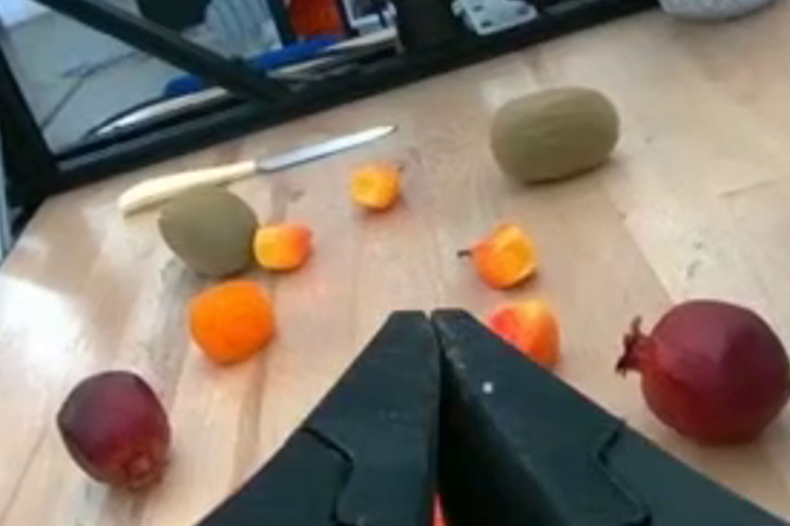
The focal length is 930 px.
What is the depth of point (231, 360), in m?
0.46
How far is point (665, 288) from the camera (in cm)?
40.3
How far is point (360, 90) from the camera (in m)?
0.76
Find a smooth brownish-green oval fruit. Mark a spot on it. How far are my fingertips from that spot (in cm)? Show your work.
Where the fingertips would meet: pixel (425, 345), depth ≈ 10.9 cm
Smooth brownish-green oval fruit: pixel (555, 125), depth ≈ 50.7 cm
Forward = object depth - fingertip depth = 50.7 - 10.9 = 39.8 cm
Right of the fingertips ≈ 11.0 cm
Down from the fingertips ≈ -5.3 cm
Total distance = sqrt(forward^2 + right^2 + down^2) = sqrt(39.8^2 + 11.0^2 + (-5.3)^2) = 41.6 cm
